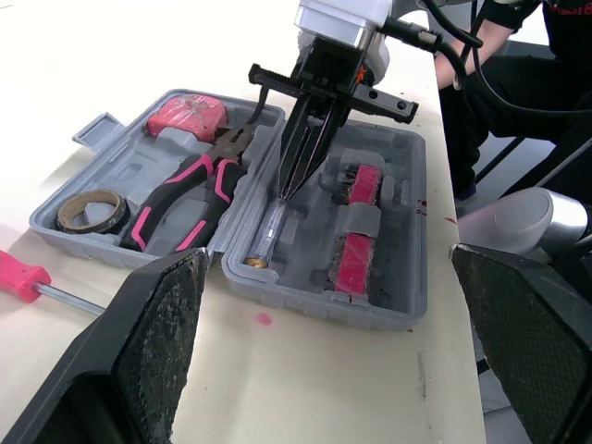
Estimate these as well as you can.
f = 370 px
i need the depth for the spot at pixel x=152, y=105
I'd say 12.7 inches.
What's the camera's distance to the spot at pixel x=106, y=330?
It's about 2.4 inches away.
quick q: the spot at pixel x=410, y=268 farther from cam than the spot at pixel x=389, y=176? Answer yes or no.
No.
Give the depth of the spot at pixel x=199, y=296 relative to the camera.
It's roughly 3.8 inches from the lens.
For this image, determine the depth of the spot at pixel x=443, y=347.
Roughly 8.1 inches from the viewpoint.
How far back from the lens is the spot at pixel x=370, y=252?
8.7 inches.
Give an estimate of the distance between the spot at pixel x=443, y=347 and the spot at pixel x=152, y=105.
Around 11.9 inches.
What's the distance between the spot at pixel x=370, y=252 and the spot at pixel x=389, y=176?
Roughly 3.3 inches.
